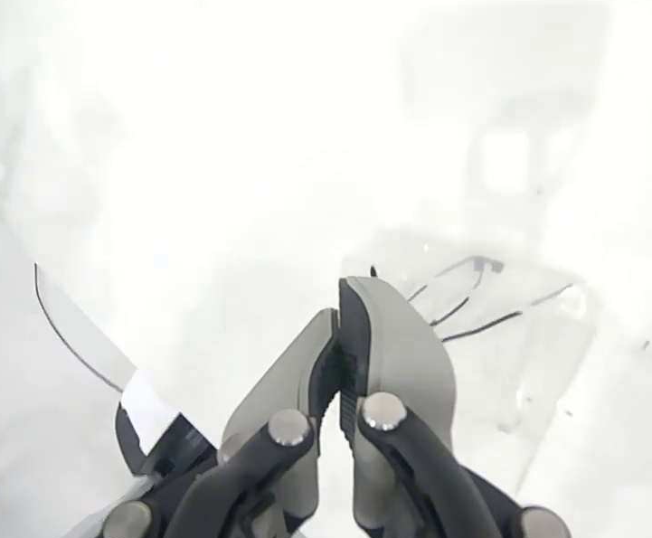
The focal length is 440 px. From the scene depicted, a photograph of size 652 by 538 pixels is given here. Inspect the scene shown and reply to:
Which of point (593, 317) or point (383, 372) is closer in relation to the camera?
point (383, 372)

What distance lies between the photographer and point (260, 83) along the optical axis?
20.4 centimetres

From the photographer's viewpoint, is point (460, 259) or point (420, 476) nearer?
point (420, 476)

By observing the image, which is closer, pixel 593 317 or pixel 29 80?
pixel 593 317

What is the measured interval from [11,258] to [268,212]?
1876mm

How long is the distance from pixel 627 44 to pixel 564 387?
0.443ft

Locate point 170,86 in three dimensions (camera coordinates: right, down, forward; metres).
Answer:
(-0.076, -0.092, 0.226)

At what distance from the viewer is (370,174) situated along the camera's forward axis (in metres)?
0.195

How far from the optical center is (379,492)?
8.4 centimetres

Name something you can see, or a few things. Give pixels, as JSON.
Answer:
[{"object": "black zip ties", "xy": [504, 318]}, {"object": "clear plastic bag", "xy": [535, 364]}]

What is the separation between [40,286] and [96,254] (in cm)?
162.9

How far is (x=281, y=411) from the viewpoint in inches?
3.44

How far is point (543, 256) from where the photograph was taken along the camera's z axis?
0.571ft

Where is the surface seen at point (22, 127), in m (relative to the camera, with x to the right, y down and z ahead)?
(-0.198, -0.094, 0.289)

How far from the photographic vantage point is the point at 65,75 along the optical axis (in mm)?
256

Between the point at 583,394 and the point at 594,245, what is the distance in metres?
0.069

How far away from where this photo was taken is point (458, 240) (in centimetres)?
18.7

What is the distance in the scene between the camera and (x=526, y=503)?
0.711ft
